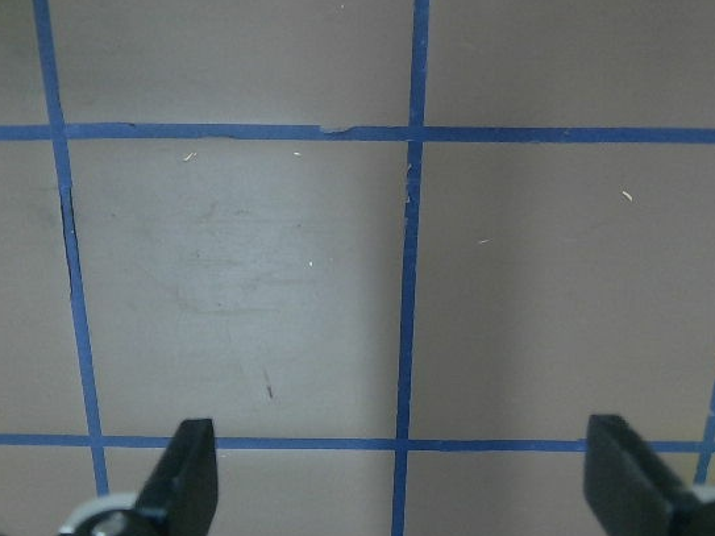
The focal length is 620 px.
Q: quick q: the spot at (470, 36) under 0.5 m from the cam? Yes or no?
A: Yes.
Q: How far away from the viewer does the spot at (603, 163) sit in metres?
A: 0.417 m.
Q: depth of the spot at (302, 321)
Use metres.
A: 0.451 m.
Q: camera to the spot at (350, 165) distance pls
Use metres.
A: 0.417 m.
